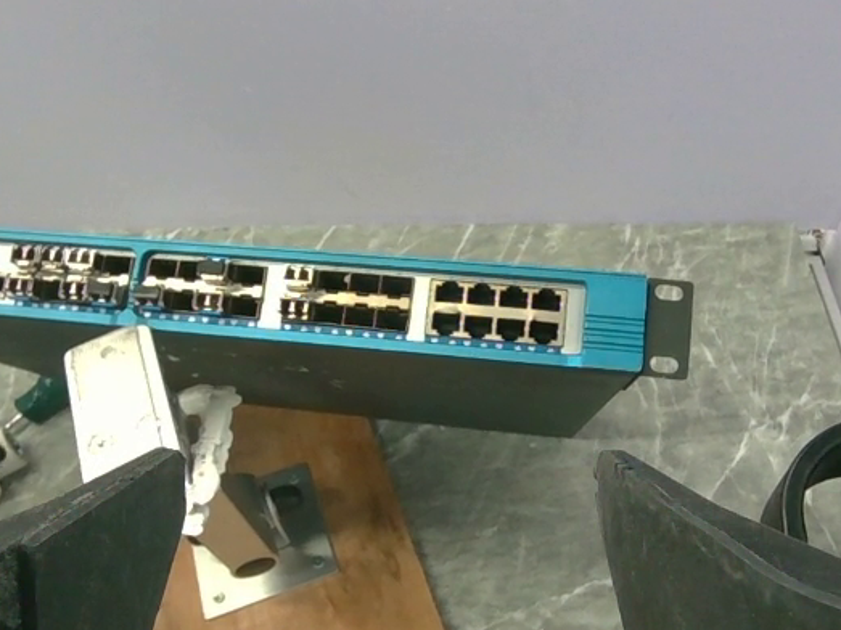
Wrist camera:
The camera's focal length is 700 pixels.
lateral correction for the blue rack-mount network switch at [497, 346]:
right
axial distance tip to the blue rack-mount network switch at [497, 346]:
5 inches
